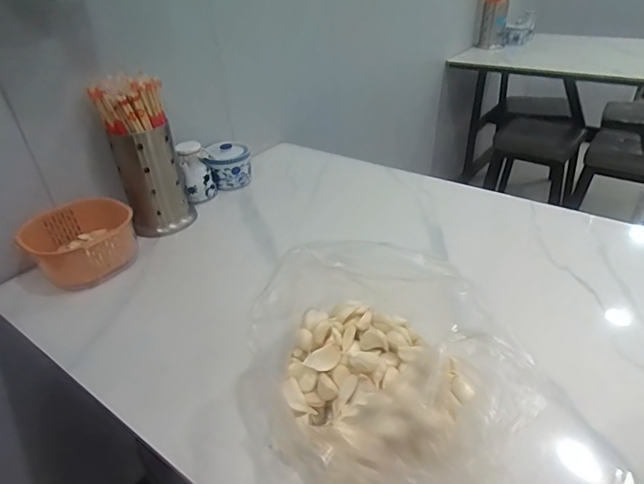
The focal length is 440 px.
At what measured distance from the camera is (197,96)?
2.818ft

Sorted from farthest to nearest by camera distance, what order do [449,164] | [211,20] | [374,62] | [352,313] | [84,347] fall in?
[449,164] > [374,62] > [211,20] > [84,347] > [352,313]

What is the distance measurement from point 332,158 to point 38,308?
2.057ft

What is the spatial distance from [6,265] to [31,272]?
7.8cm

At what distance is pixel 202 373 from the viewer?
0.525 metres

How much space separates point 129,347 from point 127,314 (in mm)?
57

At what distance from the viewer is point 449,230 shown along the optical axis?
0.730 meters

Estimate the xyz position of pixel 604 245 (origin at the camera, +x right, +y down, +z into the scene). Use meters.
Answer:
(0.441, 0.006, 0.684)

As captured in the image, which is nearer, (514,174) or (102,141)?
(102,141)

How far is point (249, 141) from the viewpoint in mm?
1006

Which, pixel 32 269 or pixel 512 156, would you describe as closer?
pixel 32 269

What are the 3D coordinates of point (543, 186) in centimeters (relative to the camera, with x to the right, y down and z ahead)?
(112.8, -28.4, 223.1)

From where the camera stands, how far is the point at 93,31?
23.58 inches

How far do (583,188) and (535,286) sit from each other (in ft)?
5.177

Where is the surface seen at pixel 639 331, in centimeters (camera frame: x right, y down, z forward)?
(38.5, 10.8, 53.1)

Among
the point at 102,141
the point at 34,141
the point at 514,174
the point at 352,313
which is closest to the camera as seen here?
the point at 352,313

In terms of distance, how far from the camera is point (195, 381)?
0.511 m

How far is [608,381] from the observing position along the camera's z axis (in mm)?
466

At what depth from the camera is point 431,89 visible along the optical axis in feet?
5.371

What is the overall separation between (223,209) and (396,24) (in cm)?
89.6

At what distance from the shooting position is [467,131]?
1.913 metres

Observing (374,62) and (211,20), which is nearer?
(211,20)

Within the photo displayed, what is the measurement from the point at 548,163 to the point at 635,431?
1.776m
